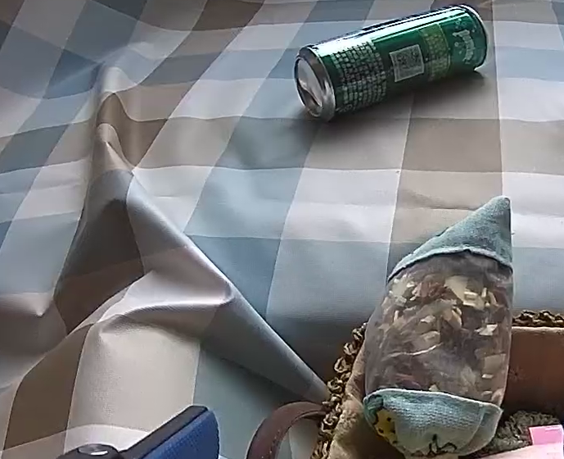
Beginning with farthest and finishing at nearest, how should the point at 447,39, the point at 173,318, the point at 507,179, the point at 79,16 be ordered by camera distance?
the point at 79,16 → the point at 447,39 → the point at 507,179 → the point at 173,318

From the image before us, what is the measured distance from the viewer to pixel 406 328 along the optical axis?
0.837 feet

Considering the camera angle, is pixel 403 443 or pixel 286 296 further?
pixel 286 296

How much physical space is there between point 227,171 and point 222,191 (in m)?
0.021

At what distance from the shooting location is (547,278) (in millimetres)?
303

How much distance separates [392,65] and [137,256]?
219mm

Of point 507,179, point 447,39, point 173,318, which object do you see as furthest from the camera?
point 447,39

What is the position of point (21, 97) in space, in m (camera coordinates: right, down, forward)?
(-0.268, -0.134, 0.572)

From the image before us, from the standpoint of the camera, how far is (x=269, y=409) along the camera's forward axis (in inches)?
12.26

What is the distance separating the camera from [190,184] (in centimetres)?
41.2

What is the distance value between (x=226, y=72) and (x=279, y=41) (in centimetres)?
7.3

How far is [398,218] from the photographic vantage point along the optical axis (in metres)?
0.352

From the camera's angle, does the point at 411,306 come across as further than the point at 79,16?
No

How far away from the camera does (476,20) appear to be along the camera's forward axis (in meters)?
0.439

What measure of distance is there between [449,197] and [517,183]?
45 millimetres

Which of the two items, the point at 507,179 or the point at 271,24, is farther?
the point at 271,24

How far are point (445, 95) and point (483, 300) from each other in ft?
0.790

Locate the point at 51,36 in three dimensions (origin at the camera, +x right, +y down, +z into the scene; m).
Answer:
(-0.250, -0.203, 0.595)

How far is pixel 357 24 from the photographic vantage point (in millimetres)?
578

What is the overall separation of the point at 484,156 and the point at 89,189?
259 mm

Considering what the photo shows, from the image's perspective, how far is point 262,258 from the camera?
35.5 centimetres

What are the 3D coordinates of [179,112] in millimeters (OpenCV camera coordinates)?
(-85, -94, 489)

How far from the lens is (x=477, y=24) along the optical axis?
1.440ft
